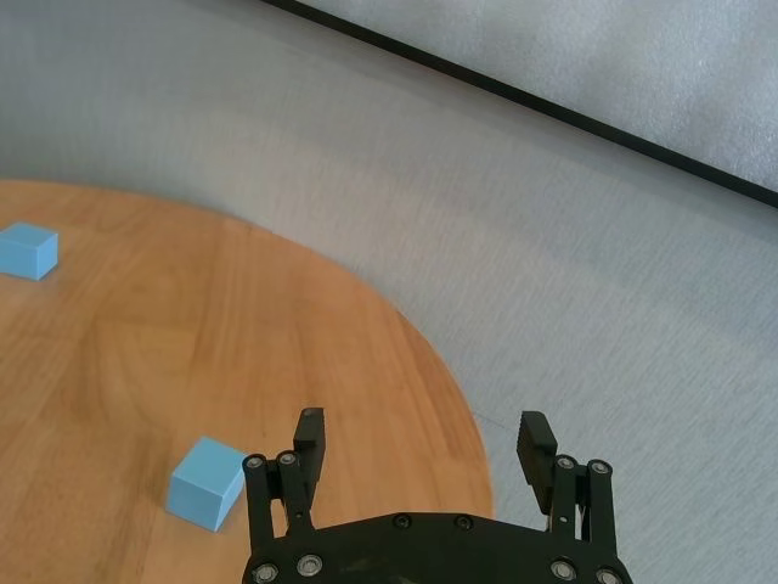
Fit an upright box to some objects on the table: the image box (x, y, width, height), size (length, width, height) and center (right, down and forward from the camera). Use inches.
1. blue cube: [167, 437, 79, 95], [1.3, 1.1, 1.2], [-3.8, 4.2, 10.2] in

